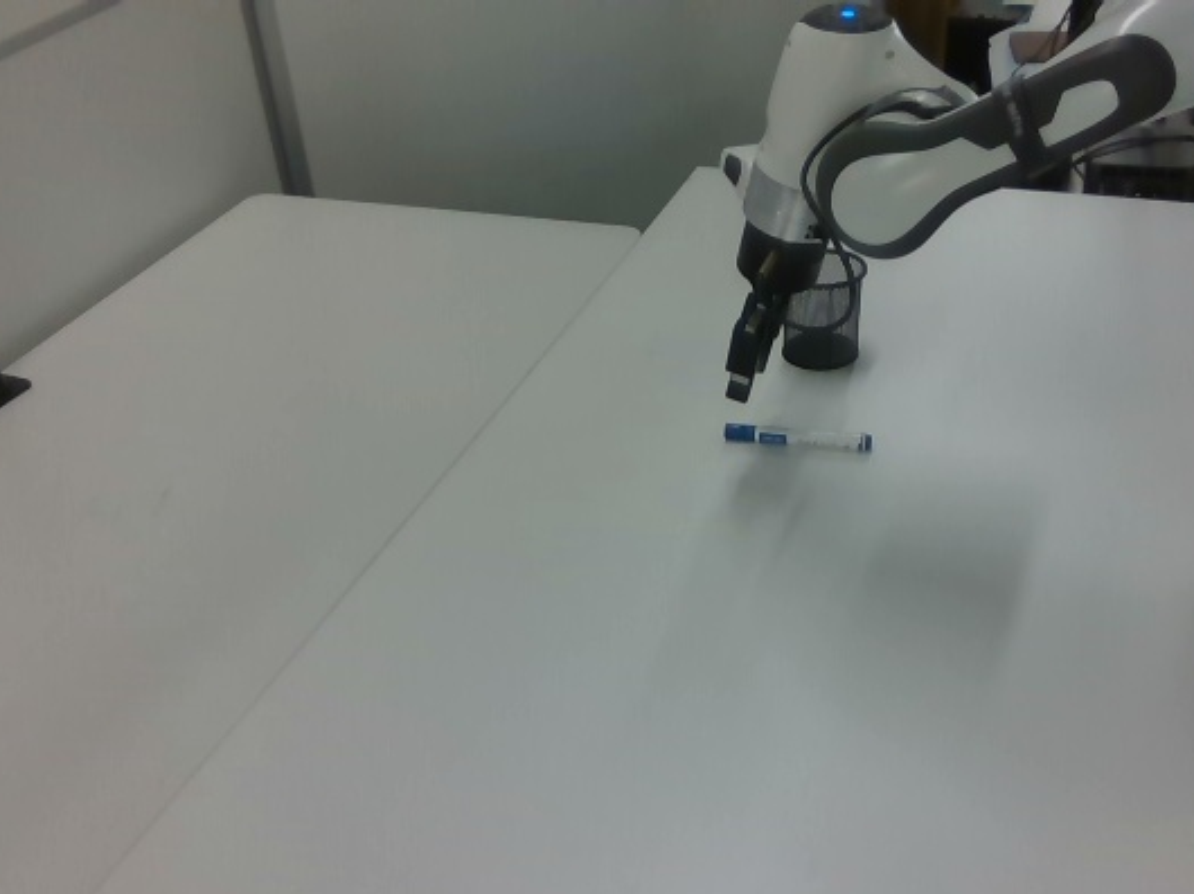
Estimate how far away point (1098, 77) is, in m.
0.913
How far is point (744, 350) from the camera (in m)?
1.204
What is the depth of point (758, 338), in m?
1.187
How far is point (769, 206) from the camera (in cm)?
113.5
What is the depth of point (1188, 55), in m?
0.904
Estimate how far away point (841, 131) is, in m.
1.080
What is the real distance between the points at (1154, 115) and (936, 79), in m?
0.188
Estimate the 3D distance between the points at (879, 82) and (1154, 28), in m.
0.218
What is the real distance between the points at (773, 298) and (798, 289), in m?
0.023
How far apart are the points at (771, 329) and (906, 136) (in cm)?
27.6
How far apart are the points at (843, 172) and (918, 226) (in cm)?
6.7
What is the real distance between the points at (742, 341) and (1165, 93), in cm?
40.2
